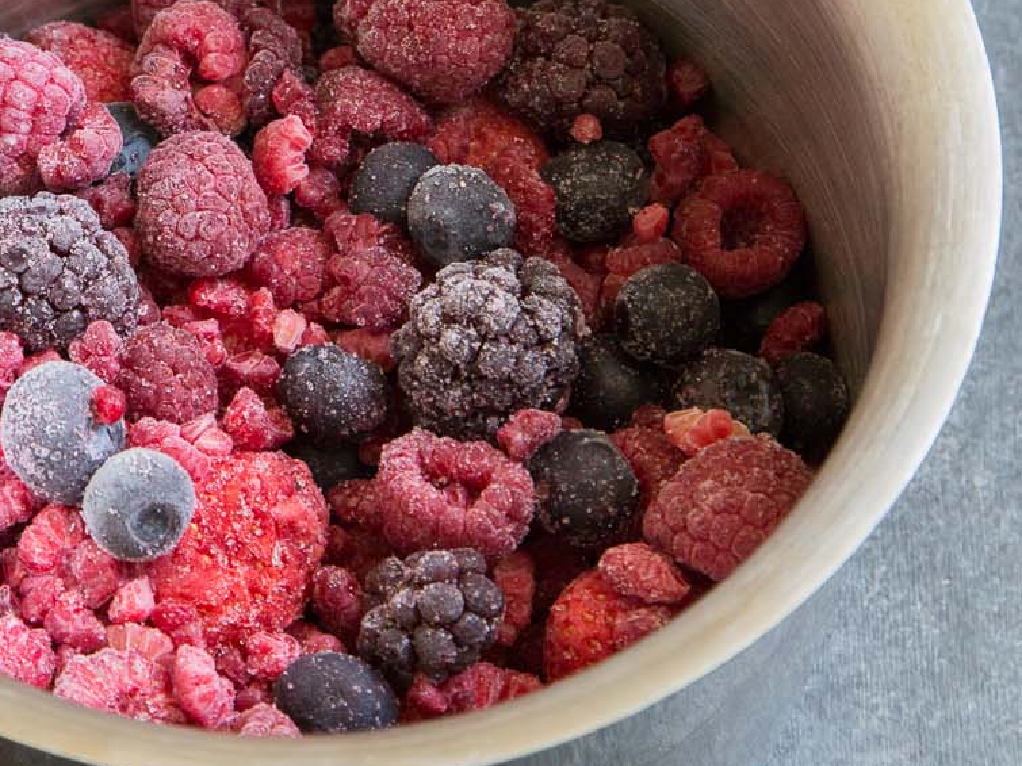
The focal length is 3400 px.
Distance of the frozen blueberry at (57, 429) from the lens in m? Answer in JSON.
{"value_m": 0.409}
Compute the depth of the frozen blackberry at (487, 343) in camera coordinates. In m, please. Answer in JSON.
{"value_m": 0.419}
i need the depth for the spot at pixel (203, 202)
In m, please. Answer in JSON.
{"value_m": 0.435}
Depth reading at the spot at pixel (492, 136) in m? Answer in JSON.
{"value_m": 0.460}
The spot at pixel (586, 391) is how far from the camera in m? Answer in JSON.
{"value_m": 0.429}
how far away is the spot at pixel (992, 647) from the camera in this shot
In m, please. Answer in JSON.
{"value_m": 0.462}
